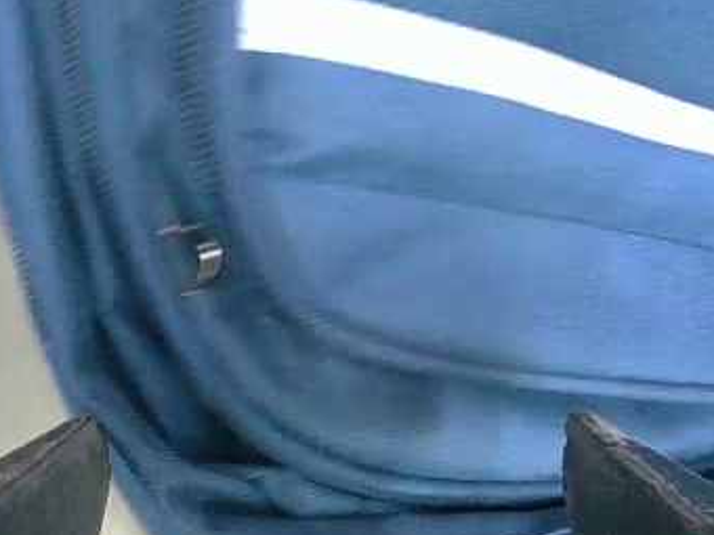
[INFO] depth of the spot at pixel [198, 68] (centimeters): 13
[INFO] the spot at pixel [540, 3] depth (centimeters): 16
[INFO] the spot at pixel [45, 61] depth estimate (centimeters): 14
[INFO] camera depth of the spot at pixel [40, 275] (centimeters): 14
